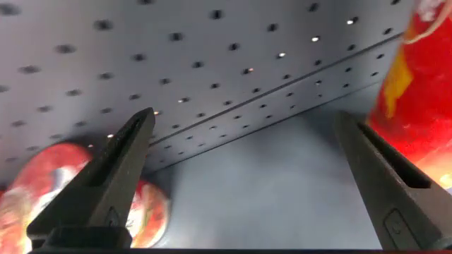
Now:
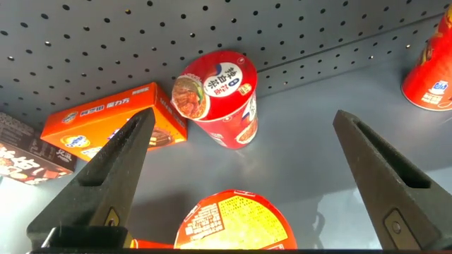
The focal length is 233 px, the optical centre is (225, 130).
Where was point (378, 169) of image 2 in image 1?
on the gripper
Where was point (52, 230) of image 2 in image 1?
on the gripper
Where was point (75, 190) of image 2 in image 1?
on the gripper
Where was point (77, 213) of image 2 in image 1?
on the gripper
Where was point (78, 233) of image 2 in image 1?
on the gripper
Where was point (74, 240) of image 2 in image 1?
on the gripper
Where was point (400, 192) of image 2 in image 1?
on the gripper
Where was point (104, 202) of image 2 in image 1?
on the gripper
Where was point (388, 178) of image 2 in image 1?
on the gripper
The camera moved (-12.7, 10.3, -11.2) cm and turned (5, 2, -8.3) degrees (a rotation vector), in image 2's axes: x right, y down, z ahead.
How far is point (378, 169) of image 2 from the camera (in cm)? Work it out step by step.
In image 1: it moves with the camera, so can't triangulate
Depth by eye: about 8.8 cm
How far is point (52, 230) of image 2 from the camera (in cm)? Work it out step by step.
In image 1: it moves with the camera, so can't triangulate
Depth by eye: about 6.2 cm
